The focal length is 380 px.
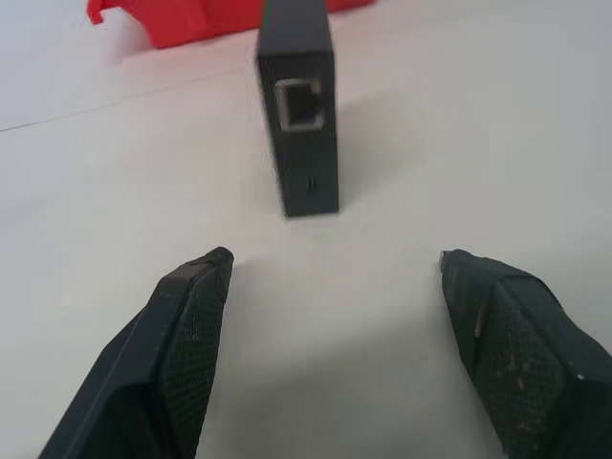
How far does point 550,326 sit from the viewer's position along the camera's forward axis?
0.061m

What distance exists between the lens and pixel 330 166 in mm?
111

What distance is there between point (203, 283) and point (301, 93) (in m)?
0.053

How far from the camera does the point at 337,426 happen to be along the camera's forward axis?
86 millimetres

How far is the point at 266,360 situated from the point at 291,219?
0.048 meters

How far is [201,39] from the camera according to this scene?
244mm

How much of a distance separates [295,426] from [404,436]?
0.080 ft

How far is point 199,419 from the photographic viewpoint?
7.2 centimetres

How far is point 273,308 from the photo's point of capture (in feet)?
0.349

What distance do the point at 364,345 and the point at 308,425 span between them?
23 mm

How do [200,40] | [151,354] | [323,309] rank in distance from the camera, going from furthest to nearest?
[200,40] → [323,309] → [151,354]

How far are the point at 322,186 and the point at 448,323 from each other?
0.174 feet

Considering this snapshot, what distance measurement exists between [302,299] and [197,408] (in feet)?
0.141

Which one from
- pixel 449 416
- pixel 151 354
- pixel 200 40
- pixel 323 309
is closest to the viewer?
pixel 151 354

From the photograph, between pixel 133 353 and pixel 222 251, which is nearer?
pixel 133 353

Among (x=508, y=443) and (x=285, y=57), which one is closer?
(x=508, y=443)

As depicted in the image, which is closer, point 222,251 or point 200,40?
point 222,251

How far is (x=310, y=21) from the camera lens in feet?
0.327

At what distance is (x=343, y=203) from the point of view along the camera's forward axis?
129mm

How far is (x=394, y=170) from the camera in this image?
0.441ft

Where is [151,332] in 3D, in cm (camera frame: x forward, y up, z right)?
(6.3, -1.7, -2.6)

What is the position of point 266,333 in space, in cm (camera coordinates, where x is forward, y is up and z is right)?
(10.1, -2.8, -1.1)

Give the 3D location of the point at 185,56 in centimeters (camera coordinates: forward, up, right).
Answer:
(23.5, 11.0, -7.6)
